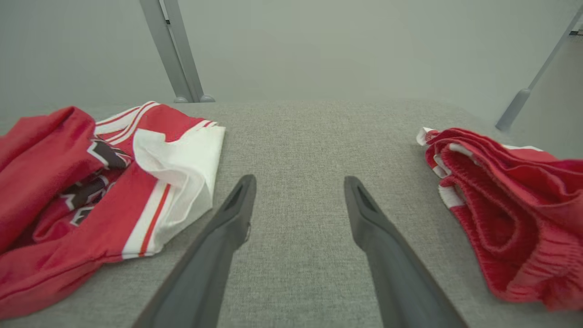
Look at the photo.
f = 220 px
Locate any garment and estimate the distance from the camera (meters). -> (91, 191), 0.16 meters
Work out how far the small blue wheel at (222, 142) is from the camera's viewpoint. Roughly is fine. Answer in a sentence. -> I can't tell, because I don't see any small blue wheel.
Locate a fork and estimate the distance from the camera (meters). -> I don't see the fork anywhere in the frame.
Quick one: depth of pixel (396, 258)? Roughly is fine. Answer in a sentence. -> Pixel (396, 258) is at a depth of 0.07 meters.
